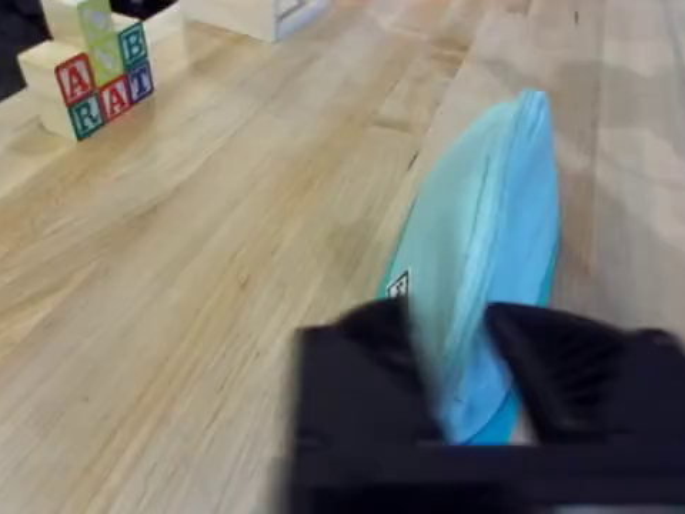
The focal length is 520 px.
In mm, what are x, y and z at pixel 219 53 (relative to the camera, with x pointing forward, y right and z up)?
(496, -118, 194)

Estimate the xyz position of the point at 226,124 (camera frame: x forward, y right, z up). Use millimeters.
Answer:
(413, -92, 105)

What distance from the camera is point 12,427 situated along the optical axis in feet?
0.75

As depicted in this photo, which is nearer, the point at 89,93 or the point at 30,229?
the point at 30,229

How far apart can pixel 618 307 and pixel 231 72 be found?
0.37m

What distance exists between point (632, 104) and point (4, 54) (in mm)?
2407

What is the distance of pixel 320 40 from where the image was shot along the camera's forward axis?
53.7 cm

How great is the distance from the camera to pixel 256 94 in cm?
44.9

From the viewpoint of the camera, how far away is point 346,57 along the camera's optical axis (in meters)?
0.51

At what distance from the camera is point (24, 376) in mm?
246

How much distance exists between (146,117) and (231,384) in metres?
0.25

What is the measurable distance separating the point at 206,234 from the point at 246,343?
8.7cm

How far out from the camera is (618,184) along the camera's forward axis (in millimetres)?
407

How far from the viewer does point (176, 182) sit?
358 mm

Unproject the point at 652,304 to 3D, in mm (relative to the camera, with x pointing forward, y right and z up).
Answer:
(321, 190, -29)

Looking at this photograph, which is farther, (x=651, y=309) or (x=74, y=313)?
(x=651, y=309)

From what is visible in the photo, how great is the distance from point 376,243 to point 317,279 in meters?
0.05

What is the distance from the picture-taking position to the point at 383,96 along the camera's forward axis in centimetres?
46.8

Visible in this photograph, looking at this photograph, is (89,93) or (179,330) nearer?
(179,330)

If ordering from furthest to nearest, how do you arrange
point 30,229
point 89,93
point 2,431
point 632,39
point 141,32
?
point 632,39 → point 141,32 → point 89,93 → point 30,229 → point 2,431

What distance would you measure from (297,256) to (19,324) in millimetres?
153

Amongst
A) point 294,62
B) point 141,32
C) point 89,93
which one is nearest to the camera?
point 89,93

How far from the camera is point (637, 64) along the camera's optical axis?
570 mm
